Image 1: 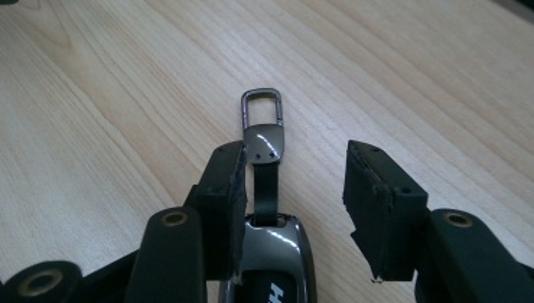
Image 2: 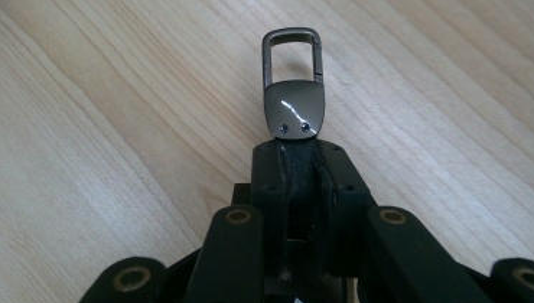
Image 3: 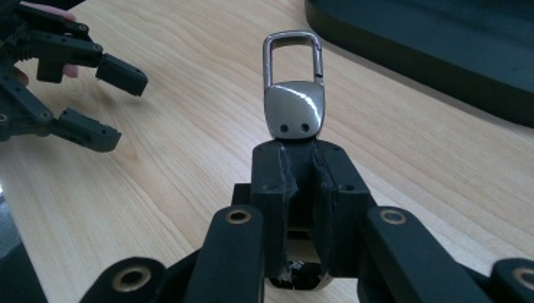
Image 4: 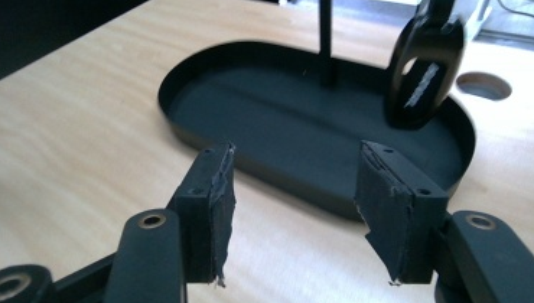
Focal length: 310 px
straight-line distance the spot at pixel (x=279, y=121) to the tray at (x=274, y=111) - 1.7 centimetres
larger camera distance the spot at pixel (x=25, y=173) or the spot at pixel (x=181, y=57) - The spot at pixel (x=181, y=57)
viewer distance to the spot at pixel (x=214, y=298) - 20.7 centimetres
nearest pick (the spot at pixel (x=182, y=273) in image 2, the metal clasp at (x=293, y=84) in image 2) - The spot at pixel (x=182, y=273) in image 2
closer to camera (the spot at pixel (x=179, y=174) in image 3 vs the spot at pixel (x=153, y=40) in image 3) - The spot at pixel (x=179, y=174) in image 3
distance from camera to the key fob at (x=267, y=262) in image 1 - 13.0 centimetres
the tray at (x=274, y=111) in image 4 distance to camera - 32.2 centimetres
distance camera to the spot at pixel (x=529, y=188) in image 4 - 23.4 centimetres
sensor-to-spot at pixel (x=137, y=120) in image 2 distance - 13.5 centimetres
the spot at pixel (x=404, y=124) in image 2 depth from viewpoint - 12.6 centimetres
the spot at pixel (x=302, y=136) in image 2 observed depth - 8.7 centimetres
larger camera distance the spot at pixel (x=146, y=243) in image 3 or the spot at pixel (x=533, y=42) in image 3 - The spot at pixel (x=533, y=42) in image 3
